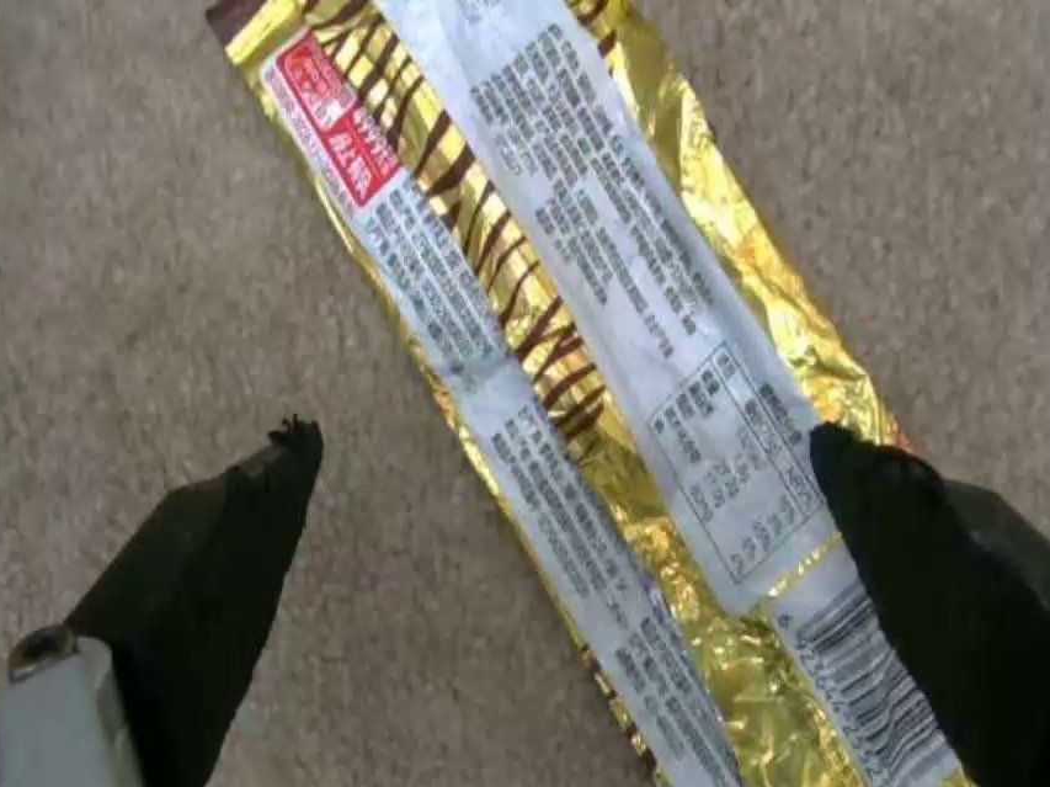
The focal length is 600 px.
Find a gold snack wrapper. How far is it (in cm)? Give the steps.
Location: (635, 367)
Edges: (485, 481), (805, 293)
Size in pixels = √((805 − 485)² + (481 − 293)²) = 371 px
Actual size ≈ 7.3 cm
Depth = focal length × actual size / size in pixels = 600 × 7.3 / 371 = 11.8 cm
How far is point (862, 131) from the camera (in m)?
0.131
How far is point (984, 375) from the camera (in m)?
0.128
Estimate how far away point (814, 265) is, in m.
0.131
